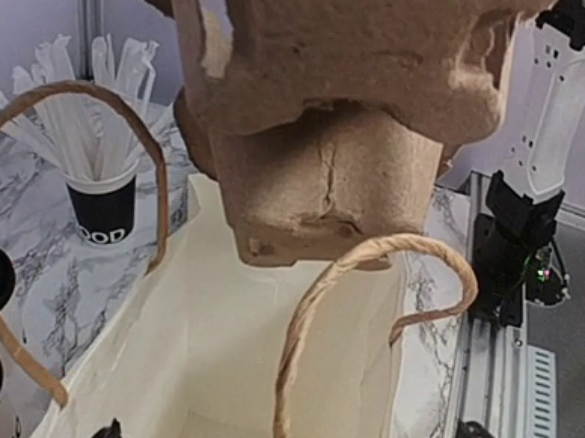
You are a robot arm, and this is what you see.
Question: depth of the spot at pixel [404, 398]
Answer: Approx. 47.2 cm

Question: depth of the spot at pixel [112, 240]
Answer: Approx. 55.3 cm

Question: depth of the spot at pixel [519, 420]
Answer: Approx. 46.5 cm

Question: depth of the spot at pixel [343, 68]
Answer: Approx. 7.7 cm

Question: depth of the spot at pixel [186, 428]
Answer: Approx. 41.9 cm

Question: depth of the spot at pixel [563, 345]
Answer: Approx. 54.6 cm

